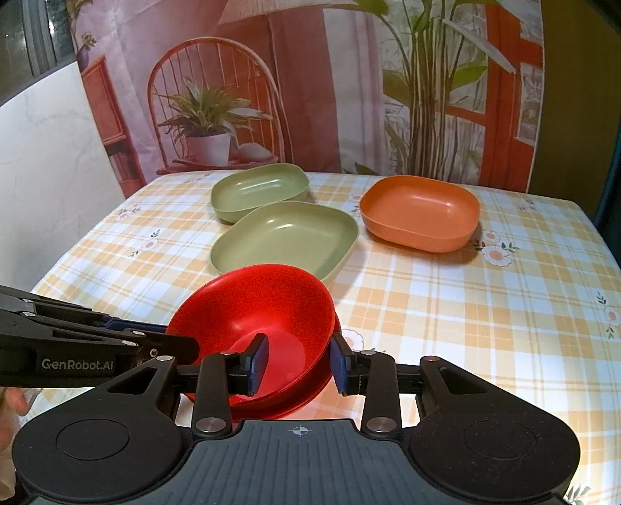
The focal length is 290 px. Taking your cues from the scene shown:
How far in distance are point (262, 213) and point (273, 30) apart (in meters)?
0.382

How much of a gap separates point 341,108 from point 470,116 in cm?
24.3

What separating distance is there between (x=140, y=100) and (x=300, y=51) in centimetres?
49.2

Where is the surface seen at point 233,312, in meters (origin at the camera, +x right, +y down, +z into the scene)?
(-0.046, 0.029, 0.207)

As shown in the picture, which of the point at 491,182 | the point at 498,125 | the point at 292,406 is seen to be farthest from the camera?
the point at 491,182

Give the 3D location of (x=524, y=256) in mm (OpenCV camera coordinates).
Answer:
(272, -18, 270)

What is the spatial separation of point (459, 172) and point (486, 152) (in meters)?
0.067

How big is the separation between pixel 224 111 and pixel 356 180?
14.01 inches

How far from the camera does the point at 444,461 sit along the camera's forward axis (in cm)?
4.2

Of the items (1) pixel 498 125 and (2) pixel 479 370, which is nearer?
(2) pixel 479 370

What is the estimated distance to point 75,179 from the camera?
2.688 feet

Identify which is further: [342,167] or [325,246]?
[342,167]

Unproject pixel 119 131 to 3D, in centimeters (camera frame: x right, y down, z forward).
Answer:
(-57.4, -45.5, 73.2)

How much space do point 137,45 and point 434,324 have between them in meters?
0.871

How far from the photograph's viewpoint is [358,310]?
25.9 centimetres

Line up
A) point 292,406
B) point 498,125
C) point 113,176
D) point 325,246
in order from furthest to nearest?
point 113,176, point 498,125, point 325,246, point 292,406

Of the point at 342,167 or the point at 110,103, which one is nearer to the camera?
the point at 342,167

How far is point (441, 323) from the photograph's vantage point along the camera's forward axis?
0.762 feet

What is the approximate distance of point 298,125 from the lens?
0.545 m

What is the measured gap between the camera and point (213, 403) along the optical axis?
0.215ft

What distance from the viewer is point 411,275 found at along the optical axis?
0.923 feet

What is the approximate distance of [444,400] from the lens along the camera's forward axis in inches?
2.44

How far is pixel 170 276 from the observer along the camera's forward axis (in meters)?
0.339
